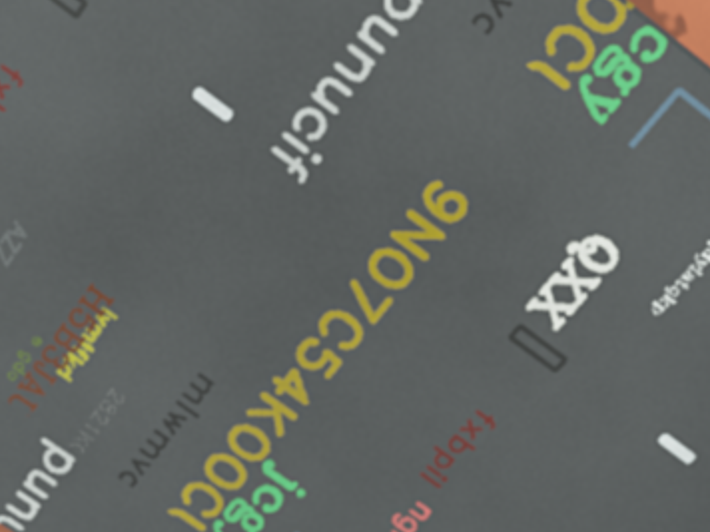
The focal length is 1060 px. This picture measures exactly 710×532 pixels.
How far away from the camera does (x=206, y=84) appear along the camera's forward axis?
0.16m

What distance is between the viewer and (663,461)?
0.594ft

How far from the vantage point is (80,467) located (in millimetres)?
178

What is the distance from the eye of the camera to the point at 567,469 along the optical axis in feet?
0.59

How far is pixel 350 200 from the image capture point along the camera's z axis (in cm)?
16.8
